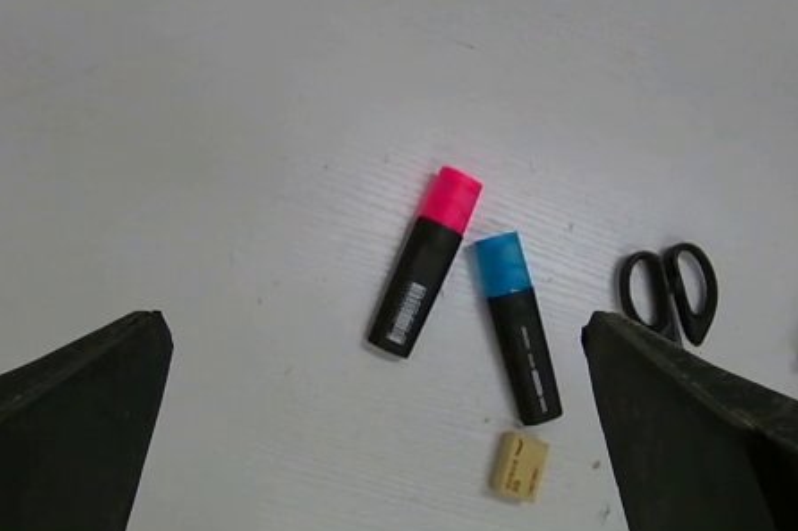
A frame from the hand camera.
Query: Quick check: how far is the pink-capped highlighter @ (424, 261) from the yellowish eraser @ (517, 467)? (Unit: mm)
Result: It comes to 118 millimeters.
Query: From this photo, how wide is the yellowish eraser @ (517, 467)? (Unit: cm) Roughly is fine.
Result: About 3 centimeters, judging by the image.
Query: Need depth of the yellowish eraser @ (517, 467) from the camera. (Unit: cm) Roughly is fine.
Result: I'd estimate 37 centimeters.
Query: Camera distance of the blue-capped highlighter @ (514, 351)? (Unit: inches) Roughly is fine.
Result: About 15 inches.
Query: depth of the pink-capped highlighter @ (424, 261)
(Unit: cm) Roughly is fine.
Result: The camera is 37 centimeters from the pink-capped highlighter @ (424, 261).
